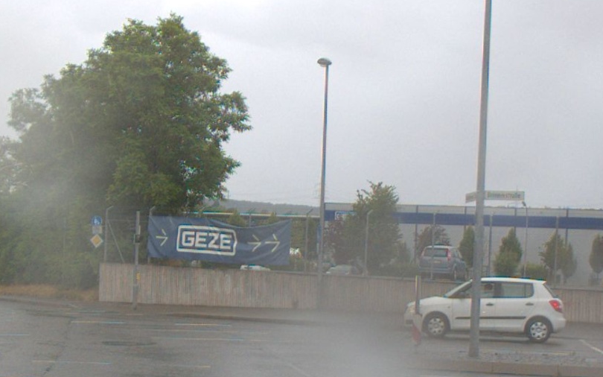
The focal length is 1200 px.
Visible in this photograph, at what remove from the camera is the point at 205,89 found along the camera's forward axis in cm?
5277

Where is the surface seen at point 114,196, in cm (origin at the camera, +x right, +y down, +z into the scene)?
(-762, 29, 4855)

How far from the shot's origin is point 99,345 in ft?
74.9

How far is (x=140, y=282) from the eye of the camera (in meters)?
45.7

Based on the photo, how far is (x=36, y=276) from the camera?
6432 centimetres

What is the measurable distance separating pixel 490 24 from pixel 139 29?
2992 centimetres

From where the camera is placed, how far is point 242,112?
52.2 meters

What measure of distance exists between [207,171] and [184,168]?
0.97 metres

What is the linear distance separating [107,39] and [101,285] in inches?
393

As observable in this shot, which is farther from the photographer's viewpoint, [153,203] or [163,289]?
[153,203]

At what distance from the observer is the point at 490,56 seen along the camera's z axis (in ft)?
68.4

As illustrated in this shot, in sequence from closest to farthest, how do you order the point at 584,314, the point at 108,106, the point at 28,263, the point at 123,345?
1. the point at 123,345
2. the point at 584,314
3. the point at 108,106
4. the point at 28,263

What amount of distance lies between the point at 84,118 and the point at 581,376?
36945mm

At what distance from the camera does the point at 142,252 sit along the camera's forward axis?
49.0m

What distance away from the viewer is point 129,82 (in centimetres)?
4702

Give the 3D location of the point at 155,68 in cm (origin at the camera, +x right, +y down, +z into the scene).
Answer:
(-572, -448, 4721)

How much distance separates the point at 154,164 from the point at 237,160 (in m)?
3.73

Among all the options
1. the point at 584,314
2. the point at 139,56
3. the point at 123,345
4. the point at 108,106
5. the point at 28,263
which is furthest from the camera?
the point at 28,263

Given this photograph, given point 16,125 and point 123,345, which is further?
point 16,125

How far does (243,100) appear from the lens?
5161cm

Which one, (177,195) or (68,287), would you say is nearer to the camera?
(177,195)

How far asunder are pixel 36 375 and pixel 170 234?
93.5ft

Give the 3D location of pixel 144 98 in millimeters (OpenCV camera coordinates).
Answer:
(-6225, -3399, 47623)
